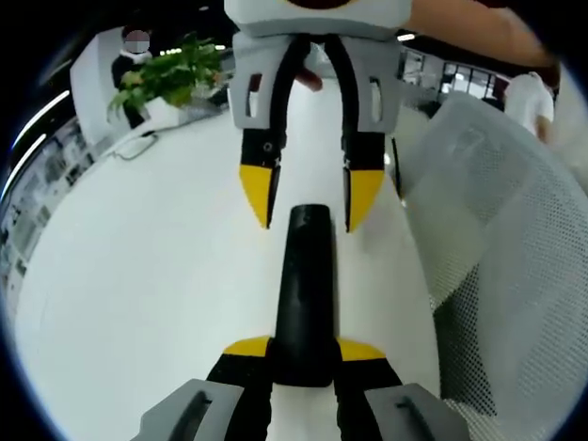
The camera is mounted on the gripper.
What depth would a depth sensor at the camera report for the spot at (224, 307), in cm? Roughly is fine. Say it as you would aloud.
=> Fourteen centimetres.
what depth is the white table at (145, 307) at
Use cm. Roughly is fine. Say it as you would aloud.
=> Thirteen centimetres.
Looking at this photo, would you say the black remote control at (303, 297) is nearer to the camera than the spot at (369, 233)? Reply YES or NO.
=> YES.
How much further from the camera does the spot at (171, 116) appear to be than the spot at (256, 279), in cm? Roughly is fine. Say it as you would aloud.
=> Thirty-five centimetres.
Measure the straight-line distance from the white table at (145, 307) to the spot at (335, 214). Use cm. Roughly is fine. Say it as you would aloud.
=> Twenty-one centimetres.
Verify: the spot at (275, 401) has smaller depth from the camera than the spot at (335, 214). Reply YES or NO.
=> YES.
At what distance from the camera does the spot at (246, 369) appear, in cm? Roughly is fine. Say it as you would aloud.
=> Six centimetres.
